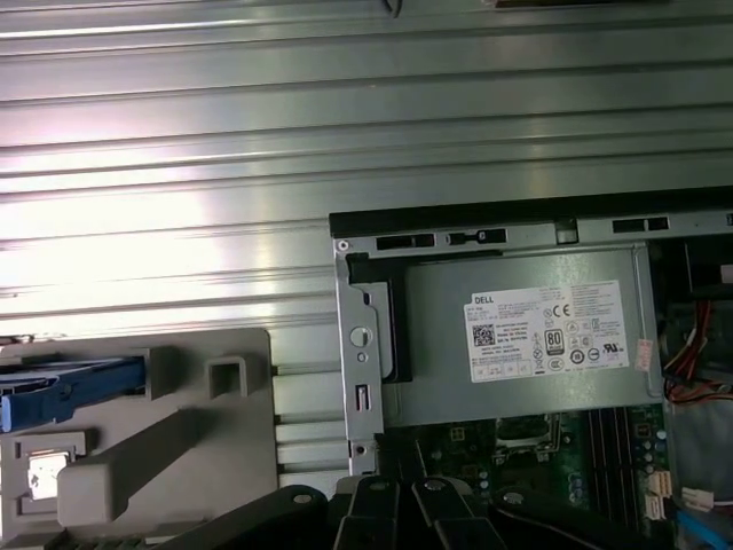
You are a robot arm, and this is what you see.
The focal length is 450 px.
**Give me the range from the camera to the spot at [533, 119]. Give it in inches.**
15.2 inches

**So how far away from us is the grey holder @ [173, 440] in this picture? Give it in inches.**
12.6 inches

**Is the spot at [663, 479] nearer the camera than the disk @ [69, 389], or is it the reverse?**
the disk @ [69, 389]

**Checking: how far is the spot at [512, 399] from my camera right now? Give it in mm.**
215 millimetres

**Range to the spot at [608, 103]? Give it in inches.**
15.3 inches

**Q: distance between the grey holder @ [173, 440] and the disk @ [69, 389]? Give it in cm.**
9.7 centimetres

